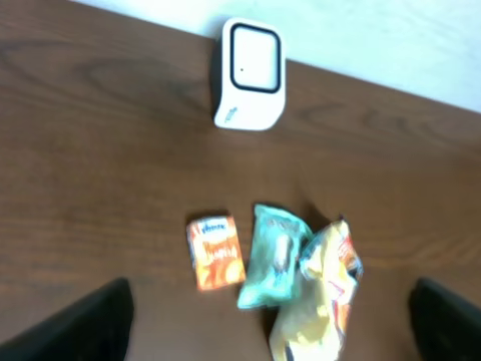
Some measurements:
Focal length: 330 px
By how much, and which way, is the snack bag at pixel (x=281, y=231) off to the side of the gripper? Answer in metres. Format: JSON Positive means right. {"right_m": 0.014}
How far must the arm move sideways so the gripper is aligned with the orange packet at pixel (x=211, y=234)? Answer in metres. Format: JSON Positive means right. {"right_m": -0.063}
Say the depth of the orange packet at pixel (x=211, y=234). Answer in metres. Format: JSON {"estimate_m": 0.360}
